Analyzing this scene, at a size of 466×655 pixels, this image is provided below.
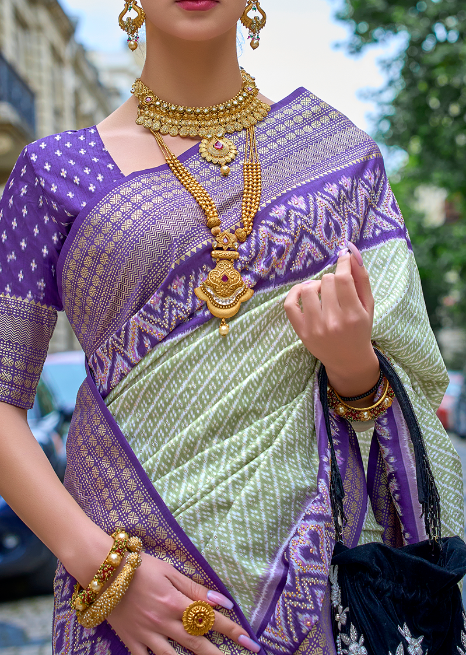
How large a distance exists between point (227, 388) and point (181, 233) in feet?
0.86

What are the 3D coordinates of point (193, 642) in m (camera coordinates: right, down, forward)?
(-0.06, 0.46, 1.51)

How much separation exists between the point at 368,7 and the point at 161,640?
14.4m

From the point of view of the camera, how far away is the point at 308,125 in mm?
1880

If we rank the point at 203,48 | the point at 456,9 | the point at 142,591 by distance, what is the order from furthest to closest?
the point at 456,9 → the point at 203,48 → the point at 142,591

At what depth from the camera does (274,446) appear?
5.32ft

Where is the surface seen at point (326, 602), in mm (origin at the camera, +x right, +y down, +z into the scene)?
(142, 418, 1574)

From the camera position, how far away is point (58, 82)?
102 ft

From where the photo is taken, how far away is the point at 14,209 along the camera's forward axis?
5.67 ft

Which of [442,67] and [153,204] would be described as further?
[442,67]

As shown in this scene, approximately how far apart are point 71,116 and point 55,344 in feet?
24.4

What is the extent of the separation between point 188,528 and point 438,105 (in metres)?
14.6

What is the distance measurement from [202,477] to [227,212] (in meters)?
0.44

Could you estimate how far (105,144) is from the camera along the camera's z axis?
5.87ft

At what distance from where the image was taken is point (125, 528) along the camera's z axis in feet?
5.29

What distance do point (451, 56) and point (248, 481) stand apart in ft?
44.5

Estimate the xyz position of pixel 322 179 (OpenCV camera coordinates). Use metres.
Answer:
(0.15, -0.25, 1.77)

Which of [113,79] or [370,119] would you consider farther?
[113,79]

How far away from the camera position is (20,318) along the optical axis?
169cm

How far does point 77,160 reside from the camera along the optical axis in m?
1.73

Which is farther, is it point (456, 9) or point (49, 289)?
point (456, 9)

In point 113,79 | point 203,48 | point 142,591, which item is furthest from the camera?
point 113,79

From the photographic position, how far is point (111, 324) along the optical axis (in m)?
1.70
